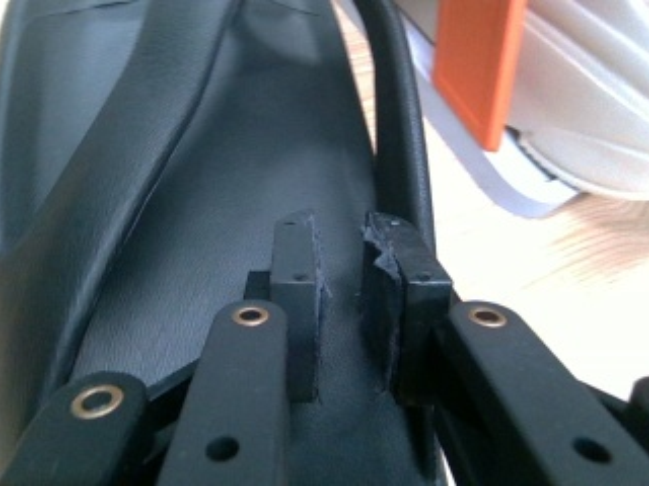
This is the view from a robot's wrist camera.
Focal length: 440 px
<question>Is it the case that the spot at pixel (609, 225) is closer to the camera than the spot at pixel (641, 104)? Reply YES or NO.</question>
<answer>NO.</answer>
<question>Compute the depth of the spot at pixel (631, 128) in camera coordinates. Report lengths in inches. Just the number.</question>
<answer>6.1</answer>
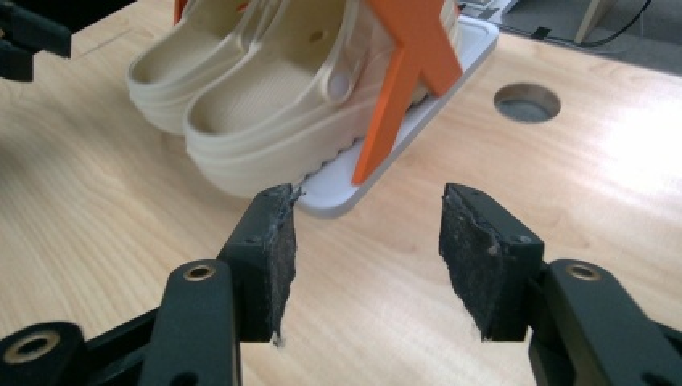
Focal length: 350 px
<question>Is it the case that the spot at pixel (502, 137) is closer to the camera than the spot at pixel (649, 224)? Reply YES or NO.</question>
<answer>NO.</answer>
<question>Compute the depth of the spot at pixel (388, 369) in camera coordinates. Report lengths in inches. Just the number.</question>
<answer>7.2</answer>
